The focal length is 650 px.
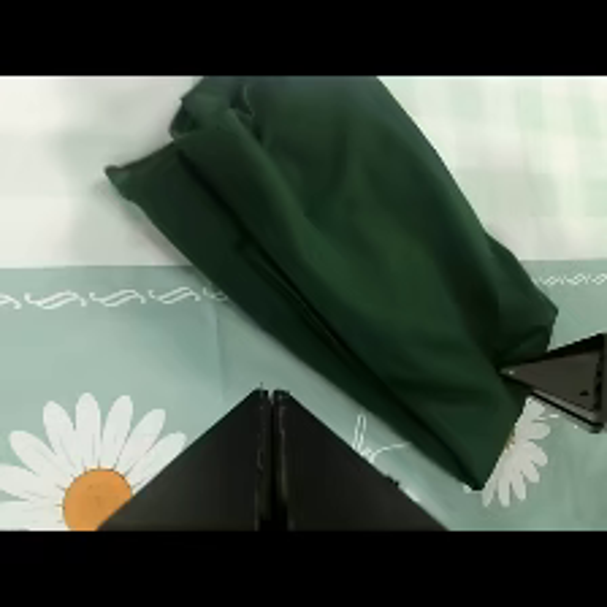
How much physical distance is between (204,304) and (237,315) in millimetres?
23

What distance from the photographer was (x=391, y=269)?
1.510ft

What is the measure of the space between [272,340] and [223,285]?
4.8 centimetres

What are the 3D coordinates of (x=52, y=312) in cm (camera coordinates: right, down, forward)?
(-12.6, -0.1, 35.6)

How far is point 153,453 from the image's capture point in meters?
0.374

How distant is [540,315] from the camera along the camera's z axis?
524 millimetres

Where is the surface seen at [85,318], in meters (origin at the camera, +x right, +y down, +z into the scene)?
(-0.111, 0.002, 0.365)

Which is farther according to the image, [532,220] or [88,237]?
[532,220]

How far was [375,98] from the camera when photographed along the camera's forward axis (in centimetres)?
47.0

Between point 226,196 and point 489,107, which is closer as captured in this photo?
point 226,196

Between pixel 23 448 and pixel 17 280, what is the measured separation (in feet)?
0.292

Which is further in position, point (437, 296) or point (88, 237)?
point (437, 296)

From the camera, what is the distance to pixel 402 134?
0.466 m

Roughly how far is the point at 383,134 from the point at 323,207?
7.5 cm

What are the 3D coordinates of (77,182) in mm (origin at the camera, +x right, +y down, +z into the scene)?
(-117, -75, 372)

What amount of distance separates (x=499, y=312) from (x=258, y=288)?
19.9cm

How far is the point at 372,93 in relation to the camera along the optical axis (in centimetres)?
47.0

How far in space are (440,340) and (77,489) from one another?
0.264 m

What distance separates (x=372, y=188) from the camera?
0.458 m

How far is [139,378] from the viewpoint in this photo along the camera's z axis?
0.376 metres

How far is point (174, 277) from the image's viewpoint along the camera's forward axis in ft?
1.296
